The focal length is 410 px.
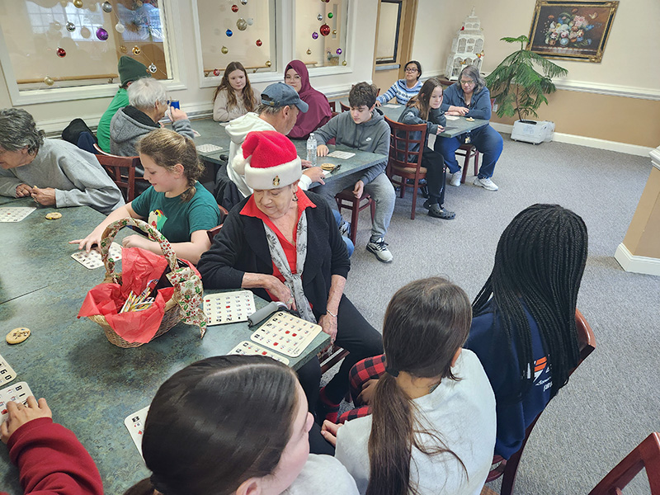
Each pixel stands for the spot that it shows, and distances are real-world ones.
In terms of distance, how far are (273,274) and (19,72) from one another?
2.92 meters

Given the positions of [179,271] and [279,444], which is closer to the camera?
[279,444]

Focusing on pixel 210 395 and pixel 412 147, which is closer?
pixel 210 395

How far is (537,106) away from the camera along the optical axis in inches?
263

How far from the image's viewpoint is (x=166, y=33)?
3742 millimetres

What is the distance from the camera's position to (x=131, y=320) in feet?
3.63

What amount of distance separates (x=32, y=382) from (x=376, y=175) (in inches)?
107

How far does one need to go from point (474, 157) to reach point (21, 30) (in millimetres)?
4946

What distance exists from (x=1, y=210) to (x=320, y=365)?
1735 mm

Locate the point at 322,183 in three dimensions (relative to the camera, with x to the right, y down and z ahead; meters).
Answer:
(-0.05, -0.42, 2.65)

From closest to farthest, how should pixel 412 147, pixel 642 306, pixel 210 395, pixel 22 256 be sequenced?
1. pixel 210 395
2. pixel 22 256
3. pixel 642 306
4. pixel 412 147

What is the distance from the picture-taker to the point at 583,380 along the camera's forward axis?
2238mm

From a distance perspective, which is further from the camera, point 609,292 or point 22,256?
point 609,292

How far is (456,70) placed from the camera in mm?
7410

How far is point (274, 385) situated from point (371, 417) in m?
0.41

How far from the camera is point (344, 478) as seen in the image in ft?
2.57

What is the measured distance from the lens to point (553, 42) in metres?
6.68

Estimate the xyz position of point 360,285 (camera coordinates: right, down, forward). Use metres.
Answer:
(0.23, 0.28, 3.01)

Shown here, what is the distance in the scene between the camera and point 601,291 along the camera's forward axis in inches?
119

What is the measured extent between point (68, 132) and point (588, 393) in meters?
3.90

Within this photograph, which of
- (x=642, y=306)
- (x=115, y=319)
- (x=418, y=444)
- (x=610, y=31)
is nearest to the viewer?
(x=418, y=444)

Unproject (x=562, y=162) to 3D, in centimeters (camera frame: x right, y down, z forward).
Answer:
(338, -124, 592)

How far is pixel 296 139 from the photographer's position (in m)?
3.78
